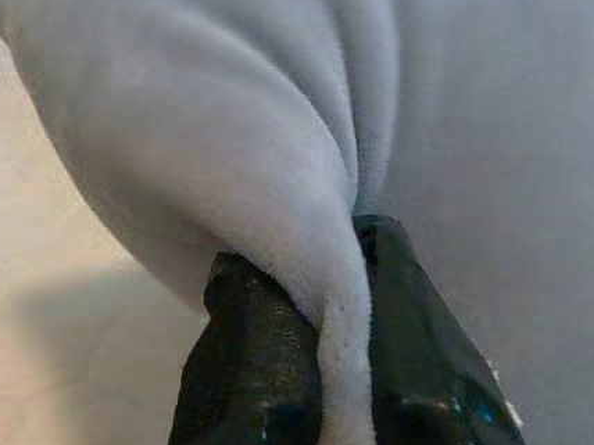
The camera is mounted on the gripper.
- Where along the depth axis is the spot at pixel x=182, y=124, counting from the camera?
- That's 8.6 cm.
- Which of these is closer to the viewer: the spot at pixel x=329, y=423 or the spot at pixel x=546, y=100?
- The spot at pixel x=329, y=423, by the look of it.
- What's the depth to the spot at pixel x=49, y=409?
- Roughly 30.9 cm.
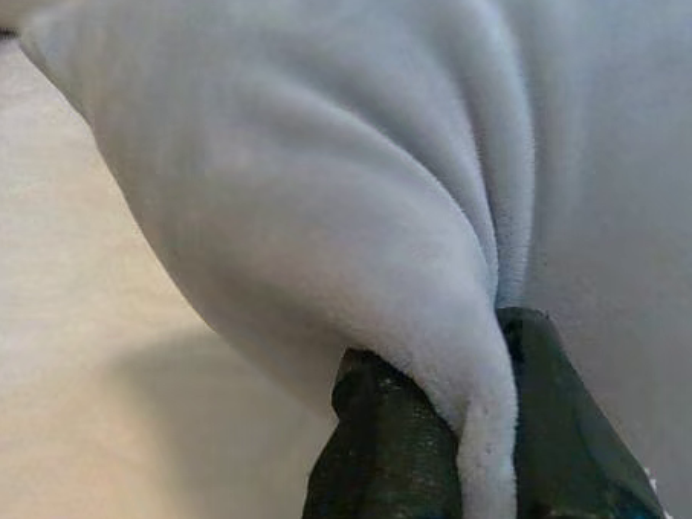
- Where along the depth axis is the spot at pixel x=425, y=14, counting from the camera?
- That's 10.9 cm.
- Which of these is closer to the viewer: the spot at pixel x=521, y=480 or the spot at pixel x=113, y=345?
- The spot at pixel x=521, y=480, by the look of it.
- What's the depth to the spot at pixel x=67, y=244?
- Roughly 47.6 cm.
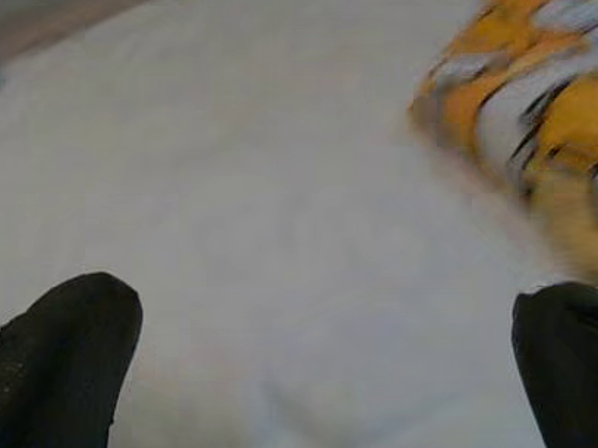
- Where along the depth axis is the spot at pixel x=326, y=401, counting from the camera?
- That's 30.7 cm.
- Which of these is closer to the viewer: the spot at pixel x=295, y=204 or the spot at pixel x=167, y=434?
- The spot at pixel x=167, y=434, by the look of it.
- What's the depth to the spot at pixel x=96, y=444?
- Roughly 7.9 cm.
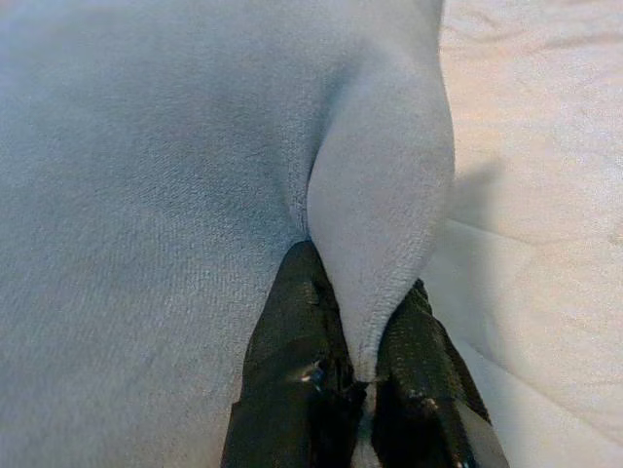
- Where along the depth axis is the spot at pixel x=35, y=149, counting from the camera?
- That's 9.3 cm.
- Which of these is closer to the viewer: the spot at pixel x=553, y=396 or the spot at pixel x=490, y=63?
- The spot at pixel x=553, y=396, by the look of it.
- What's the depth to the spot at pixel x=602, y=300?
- Roughly 23.0 cm.
